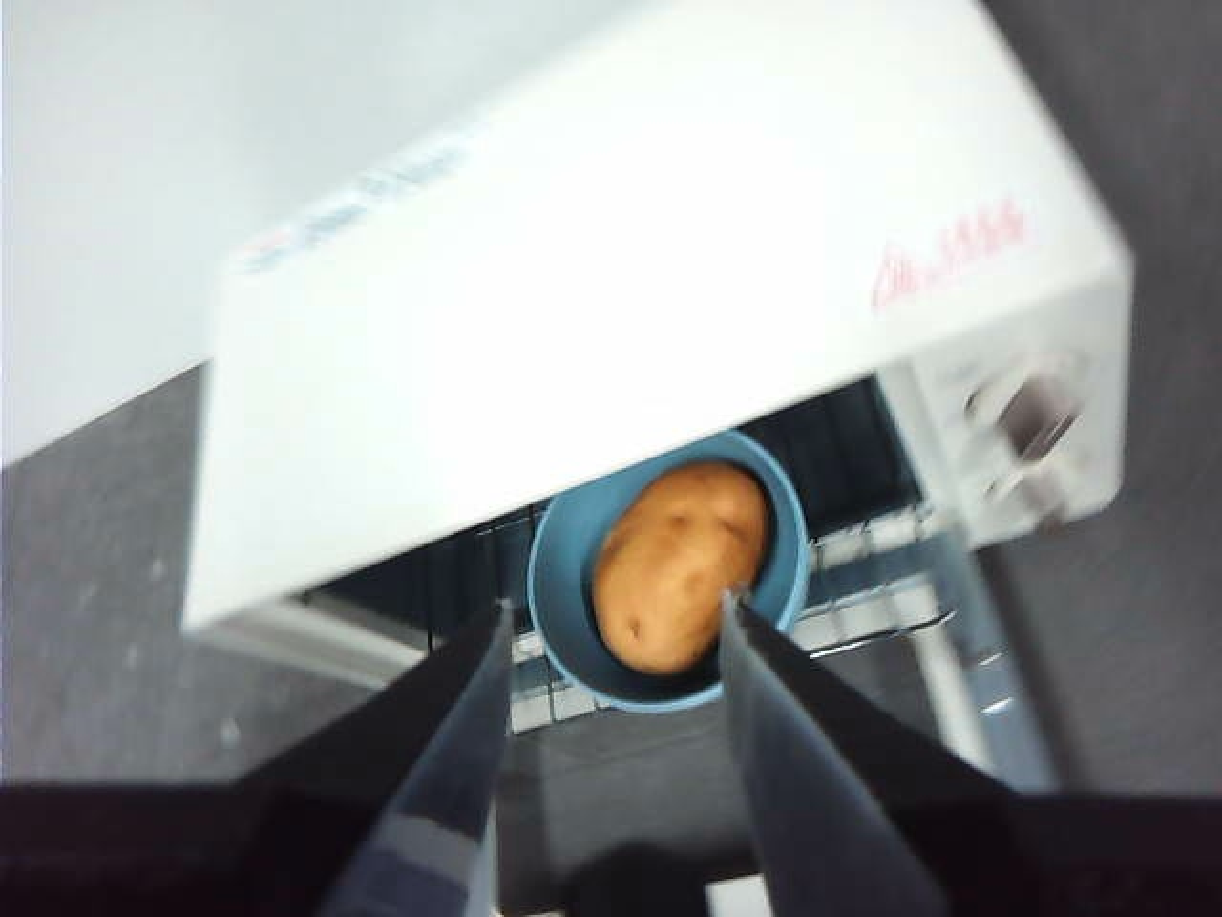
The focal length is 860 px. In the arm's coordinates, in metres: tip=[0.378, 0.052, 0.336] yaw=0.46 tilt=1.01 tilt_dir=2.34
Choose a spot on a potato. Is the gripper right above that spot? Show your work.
Potato: pixel (682, 566)
Going straight down, the gripper lands at: (810, 776)
Gap right in the image ≈ -0.055 m
Gap up in the image ≈ 0.093 m
Image right, in the arm's axes = (cos(yaw), sin(yaw)) = (cos(0.46), sin(0.46)) = (0.896, 0.444)
Image up, in the arm's axes = (-sin(yaw), cos(yaw)) = (-0.444, 0.896)
Move = gap right * image right + gap up * image up = -0.055 * (0.896, 0.444) + 0.093 * (-0.444, 0.896) = (-0.091, 0.059) m
Goal = tip + move = (0.378, 0.052) + (-0.091, 0.059) = (0.287, 0.111) m
Length of the move = sqrt((-0.091)^2 + 0.059^2) = 0.108 m
Lined up (within 0.02 m)? 0.108 >= 0.02, so no
